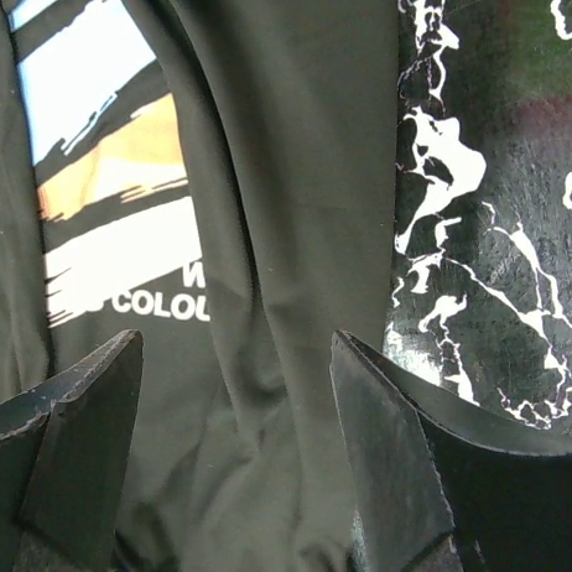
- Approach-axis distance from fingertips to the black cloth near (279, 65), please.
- 118 millimetres
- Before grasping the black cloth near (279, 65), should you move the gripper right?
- yes
